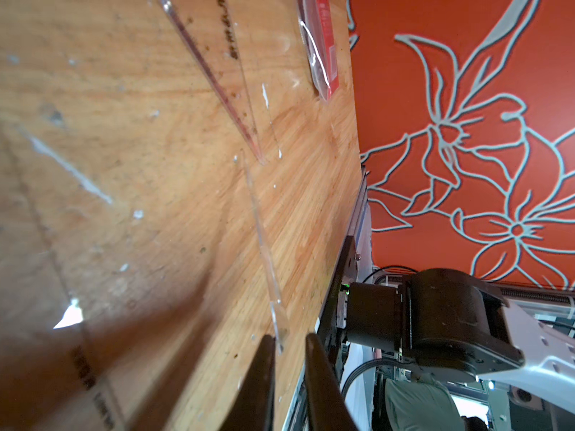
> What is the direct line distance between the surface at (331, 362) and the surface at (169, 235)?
Close to 21.1 centimetres.
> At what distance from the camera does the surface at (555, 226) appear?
Somewhere near 43.6 centimetres.
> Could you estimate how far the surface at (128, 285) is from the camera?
Roughly 7.2 centimetres from the viewpoint.
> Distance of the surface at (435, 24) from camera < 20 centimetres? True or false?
False
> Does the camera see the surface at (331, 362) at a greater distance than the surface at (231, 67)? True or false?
True
